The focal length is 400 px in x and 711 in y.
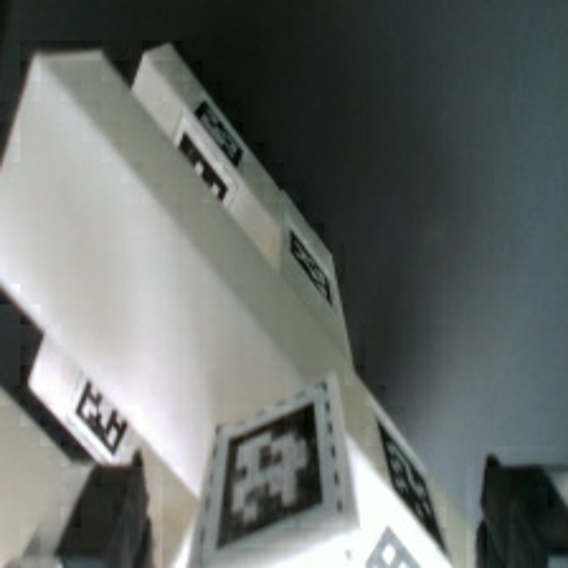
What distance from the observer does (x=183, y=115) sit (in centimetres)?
13.6

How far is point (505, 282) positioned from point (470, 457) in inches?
2.15

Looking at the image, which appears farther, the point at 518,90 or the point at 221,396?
the point at 518,90

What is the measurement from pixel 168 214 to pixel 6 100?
0.142 meters

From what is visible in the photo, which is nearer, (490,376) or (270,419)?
(270,419)

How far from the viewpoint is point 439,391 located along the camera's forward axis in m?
0.201

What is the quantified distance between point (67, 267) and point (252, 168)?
0.284ft

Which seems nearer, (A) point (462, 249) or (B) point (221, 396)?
(B) point (221, 396)

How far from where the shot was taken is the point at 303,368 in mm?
87

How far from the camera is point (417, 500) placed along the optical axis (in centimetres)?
9.8

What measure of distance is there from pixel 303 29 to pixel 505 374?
13.7 centimetres

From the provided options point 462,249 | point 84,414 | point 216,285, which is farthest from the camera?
point 462,249

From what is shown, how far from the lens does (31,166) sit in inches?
2.98

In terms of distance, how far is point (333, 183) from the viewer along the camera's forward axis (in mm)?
182

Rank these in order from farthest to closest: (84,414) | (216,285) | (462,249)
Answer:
(462,249)
(84,414)
(216,285)

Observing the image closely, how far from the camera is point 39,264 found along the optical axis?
7.9 cm

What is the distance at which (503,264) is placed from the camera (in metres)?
0.190

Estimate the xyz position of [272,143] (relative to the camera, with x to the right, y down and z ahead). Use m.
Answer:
(-0.007, -0.034, 0.178)

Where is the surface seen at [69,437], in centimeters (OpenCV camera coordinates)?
(-10.9, 4.4, 20.1)

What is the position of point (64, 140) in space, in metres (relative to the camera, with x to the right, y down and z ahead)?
(-0.042, -0.015, 0.075)

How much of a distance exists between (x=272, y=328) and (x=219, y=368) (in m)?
0.012

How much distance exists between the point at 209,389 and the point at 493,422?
0.173 meters

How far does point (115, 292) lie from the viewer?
81 millimetres
